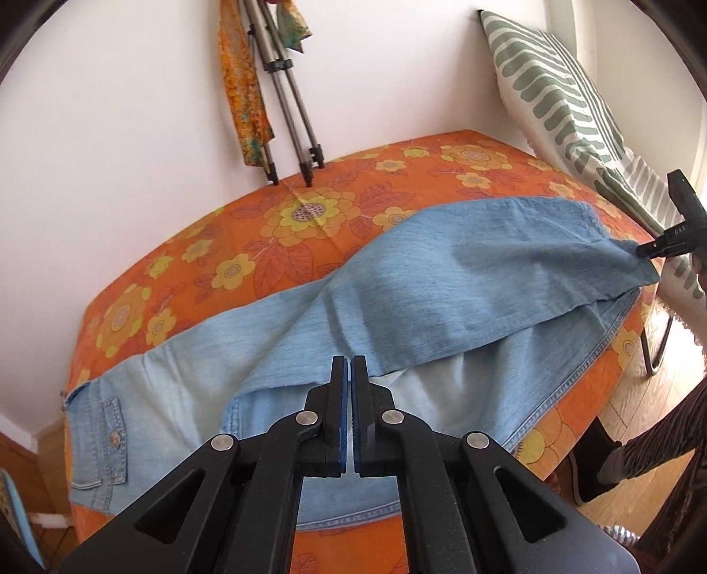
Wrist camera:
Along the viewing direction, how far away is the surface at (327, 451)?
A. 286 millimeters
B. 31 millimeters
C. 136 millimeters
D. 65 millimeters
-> D.
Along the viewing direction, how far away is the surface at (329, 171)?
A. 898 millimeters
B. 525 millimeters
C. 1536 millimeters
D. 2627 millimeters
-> B.
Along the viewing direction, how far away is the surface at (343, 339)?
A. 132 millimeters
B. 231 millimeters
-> B.
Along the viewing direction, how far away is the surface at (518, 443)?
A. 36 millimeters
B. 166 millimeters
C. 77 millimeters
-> B.
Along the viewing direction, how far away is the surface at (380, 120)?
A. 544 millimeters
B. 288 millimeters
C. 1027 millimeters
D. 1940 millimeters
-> A.
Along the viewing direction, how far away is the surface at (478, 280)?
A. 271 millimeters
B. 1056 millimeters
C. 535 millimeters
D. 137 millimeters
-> A.
